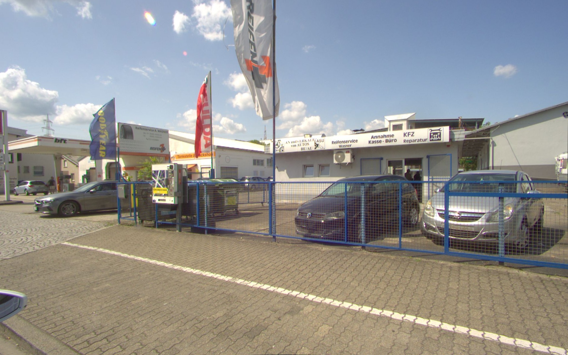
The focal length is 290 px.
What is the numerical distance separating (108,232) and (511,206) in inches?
351

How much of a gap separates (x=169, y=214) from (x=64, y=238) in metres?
2.50

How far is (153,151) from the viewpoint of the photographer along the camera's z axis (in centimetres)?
1052

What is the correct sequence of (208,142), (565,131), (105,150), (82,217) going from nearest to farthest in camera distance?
1. (82,217)
2. (208,142)
3. (105,150)
4. (565,131)

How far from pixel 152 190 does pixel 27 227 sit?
4295mm

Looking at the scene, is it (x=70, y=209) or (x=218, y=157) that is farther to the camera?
(x=218, y=157)

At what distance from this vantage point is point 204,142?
13.4 meters

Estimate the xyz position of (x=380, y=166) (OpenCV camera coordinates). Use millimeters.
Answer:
(4697, -746, 14209)

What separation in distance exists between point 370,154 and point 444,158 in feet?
10.7

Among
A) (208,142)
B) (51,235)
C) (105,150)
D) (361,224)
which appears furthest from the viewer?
(105,150)

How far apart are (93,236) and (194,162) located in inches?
986

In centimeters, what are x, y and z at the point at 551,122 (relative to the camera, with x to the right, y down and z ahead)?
(2343, -512, 2545)

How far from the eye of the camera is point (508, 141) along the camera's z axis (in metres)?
27.1

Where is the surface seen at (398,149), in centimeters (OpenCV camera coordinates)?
(541, -151, 1377)

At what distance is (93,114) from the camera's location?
16953mm

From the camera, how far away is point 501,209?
14.7 ft

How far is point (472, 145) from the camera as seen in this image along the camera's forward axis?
132ft

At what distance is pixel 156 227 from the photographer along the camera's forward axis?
29.8 ft

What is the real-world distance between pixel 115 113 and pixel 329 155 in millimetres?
12769

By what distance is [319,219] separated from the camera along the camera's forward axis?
5.73 meters

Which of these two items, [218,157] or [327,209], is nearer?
[327,209]

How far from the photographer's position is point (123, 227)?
28.6 ft

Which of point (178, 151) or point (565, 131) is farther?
point (178, 151)
